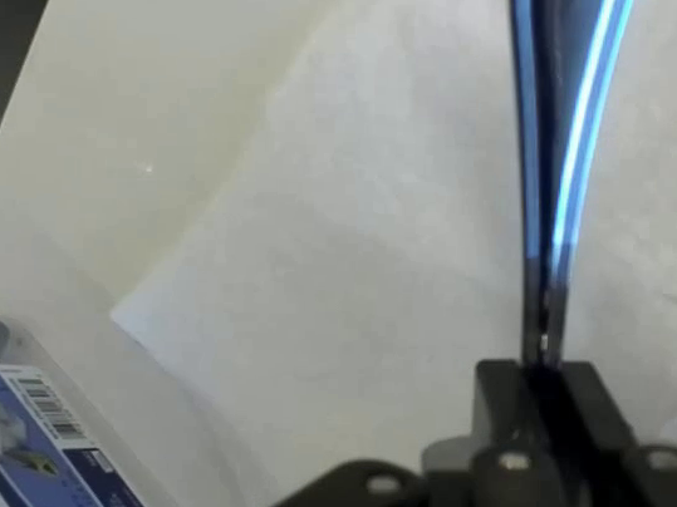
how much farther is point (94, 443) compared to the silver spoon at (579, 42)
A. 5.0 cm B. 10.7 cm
B
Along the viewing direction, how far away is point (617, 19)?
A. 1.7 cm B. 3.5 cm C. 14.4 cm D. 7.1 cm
C
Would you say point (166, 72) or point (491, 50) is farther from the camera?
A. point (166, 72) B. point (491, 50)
A
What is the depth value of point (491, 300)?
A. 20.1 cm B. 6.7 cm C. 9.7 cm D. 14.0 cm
A
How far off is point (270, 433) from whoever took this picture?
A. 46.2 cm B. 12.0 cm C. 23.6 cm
C
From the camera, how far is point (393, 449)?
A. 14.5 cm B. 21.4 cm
B
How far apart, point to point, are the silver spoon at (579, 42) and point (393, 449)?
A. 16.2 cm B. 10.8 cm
B
